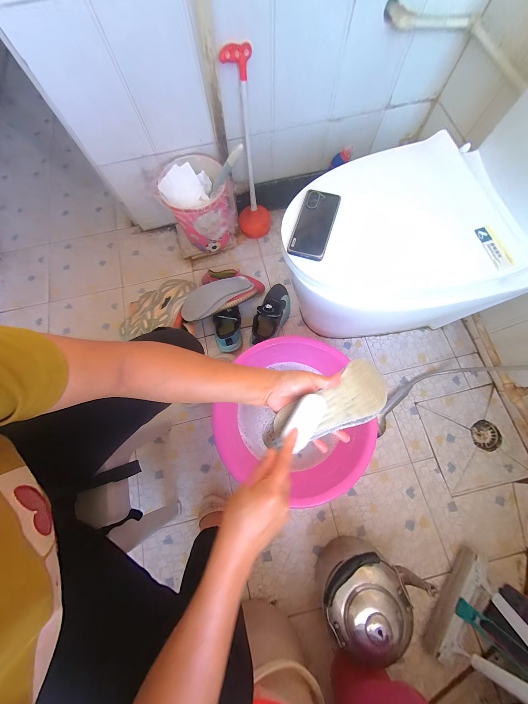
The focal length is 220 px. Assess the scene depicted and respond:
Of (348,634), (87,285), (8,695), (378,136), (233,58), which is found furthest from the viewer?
(87,285)

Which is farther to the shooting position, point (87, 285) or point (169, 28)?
point (87, 285)

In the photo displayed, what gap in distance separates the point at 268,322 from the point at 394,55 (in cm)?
85.2

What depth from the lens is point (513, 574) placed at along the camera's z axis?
65.6 cm

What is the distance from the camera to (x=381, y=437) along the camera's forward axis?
0.77 metres

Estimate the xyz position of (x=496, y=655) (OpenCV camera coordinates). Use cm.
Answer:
(61.0, 79.8, 58.7)

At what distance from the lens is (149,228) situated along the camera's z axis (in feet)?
3.35

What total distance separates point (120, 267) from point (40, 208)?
0.58 m

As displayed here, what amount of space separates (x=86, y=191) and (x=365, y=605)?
189.0 centimetres

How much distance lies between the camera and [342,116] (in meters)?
0.77

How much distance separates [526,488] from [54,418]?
4.211 ft

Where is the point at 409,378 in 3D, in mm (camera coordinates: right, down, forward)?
(534, 96, 820)

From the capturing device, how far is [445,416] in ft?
2.60

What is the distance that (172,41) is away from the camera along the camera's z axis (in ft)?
2.03

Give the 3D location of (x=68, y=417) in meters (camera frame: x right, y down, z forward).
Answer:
(-0.321, 0.107, 0.367)

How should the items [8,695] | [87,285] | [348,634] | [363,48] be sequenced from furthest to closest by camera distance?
[87,285], [363,48], [348,634], [8,695]

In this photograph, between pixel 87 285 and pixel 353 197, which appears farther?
pixel 87 285

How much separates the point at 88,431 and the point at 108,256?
3.017 feet

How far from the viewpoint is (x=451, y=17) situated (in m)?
0.59

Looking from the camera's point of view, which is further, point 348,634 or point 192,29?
point 192,29

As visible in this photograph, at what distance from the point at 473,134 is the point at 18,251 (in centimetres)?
181.6

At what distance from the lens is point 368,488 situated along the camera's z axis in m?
0.73

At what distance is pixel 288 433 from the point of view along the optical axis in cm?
30.3
